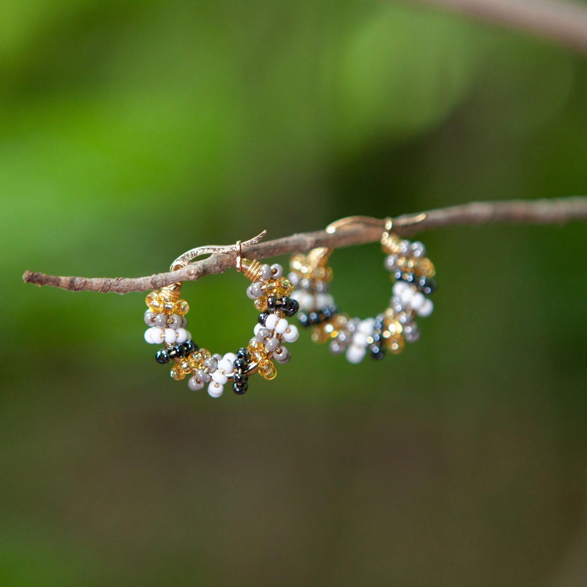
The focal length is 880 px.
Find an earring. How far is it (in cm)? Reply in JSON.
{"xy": [229, 362], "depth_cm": 14.0}
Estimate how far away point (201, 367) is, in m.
0.141
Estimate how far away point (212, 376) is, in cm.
14.1
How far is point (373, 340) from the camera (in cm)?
16.6
